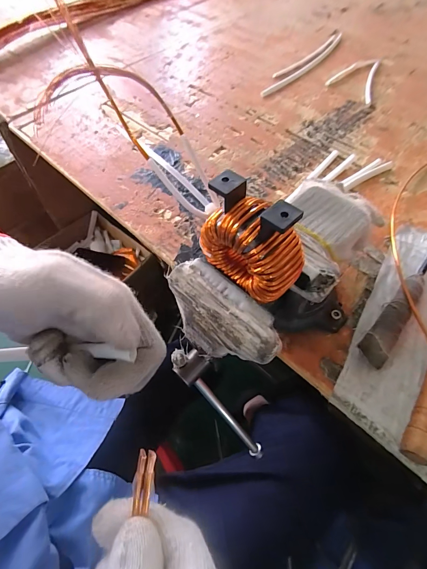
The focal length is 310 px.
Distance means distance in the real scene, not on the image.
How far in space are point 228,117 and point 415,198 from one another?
0.350 meters

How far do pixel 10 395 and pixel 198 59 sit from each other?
2.499ft

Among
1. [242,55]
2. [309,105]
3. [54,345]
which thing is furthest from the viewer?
[242,55]

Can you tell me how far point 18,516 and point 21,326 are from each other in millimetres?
195

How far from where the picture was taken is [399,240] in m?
0.421

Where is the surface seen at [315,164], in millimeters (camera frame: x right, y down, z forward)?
(167, -196, 514)

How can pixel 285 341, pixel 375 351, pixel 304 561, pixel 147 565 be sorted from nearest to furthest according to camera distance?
pixel 147 565 < pixel 375 351 < pixel 285 341 < pixel 304 561

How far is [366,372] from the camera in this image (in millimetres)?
333

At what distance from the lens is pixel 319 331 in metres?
0.360

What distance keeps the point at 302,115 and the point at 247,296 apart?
0.491 m

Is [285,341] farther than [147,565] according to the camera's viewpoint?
Yes

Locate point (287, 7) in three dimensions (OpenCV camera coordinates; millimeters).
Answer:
(197, -740, 839)

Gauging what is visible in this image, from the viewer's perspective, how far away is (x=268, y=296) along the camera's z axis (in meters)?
0.237

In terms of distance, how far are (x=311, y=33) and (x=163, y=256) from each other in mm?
725

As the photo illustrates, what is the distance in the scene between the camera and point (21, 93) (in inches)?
26.01

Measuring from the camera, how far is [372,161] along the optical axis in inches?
19.84

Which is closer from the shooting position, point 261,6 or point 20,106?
point 20,106

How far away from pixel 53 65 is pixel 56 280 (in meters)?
0.795

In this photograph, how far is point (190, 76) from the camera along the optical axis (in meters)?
0.676

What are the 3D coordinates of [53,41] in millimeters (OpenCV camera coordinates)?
(-386, -585, 756)

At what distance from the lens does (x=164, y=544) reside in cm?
16.2

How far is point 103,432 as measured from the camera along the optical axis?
1.441 ft

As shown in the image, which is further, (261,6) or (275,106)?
(261,6)
